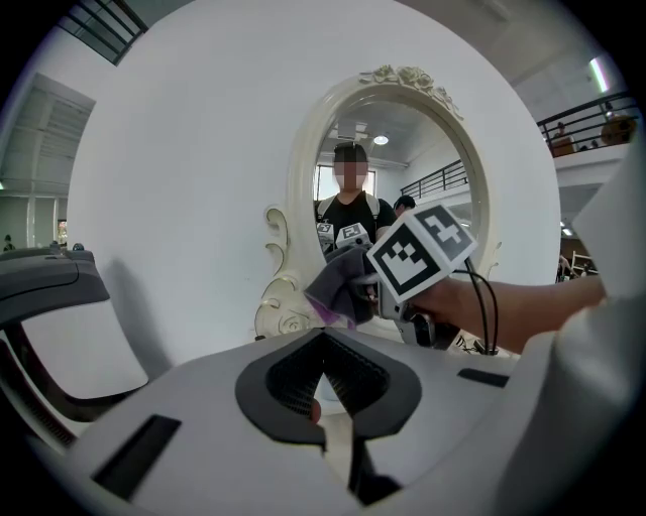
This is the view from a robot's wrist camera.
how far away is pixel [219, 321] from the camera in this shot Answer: 0.285 metres
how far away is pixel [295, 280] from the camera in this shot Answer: 0.276 metres
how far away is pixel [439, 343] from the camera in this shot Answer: 0.141 metres
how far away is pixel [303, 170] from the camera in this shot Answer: 0.247 metres
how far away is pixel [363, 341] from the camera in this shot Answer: 0.085 metres
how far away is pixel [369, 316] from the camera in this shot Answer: 0.241 metres
